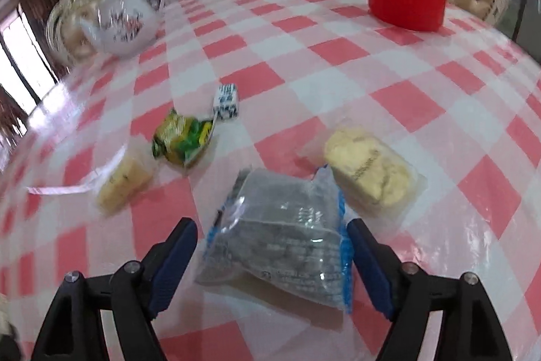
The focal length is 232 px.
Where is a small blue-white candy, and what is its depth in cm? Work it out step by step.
Pixel: (226, 101)
Edge pixels: (213, 103), (238, 100)
Apparent size = sqrt((238 - 213)^2 + (103 - 100)^2) = 25 px
True size ≈ 2.2 cm
Depth = focal length * true size / apparent size = 232 * 2.2 / 25 = 20.4 cm
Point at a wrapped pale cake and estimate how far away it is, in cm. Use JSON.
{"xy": [370, 170], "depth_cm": 13.0}
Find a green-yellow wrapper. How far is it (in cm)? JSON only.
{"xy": [182, 136], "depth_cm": 16.5}
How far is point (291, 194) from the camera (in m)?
0.102
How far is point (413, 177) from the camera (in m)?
0.128
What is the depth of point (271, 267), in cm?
9.3
